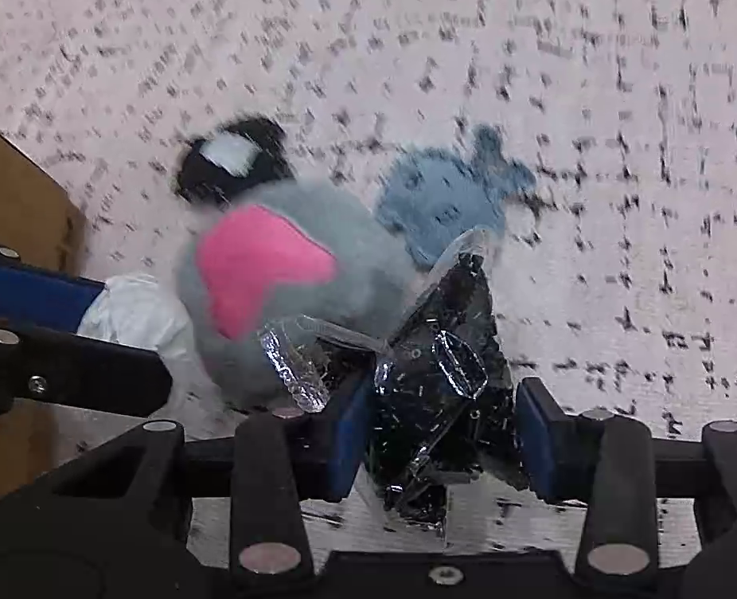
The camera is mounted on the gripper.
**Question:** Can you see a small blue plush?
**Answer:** Yes.

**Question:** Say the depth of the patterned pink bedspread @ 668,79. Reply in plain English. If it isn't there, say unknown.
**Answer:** Its depth is about 28.2 centimetres.

